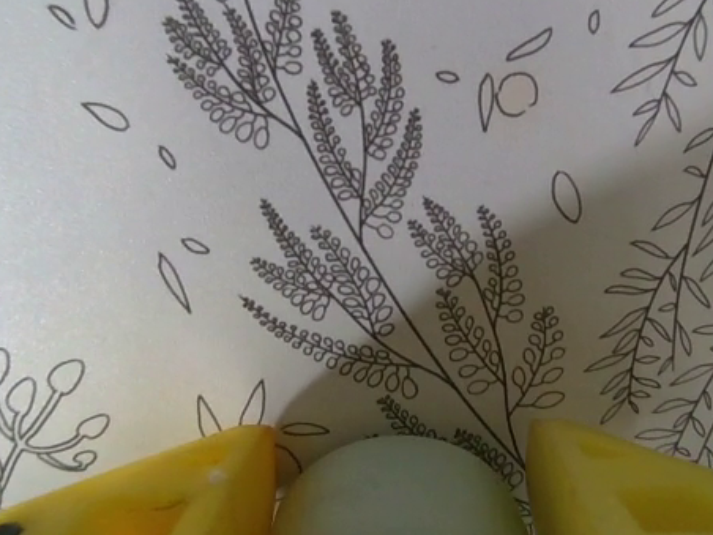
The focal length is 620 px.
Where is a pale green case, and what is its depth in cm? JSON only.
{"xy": [403, 534], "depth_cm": 7.4}
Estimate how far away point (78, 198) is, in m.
0.081
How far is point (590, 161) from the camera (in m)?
0.087
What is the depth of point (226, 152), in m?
0.082
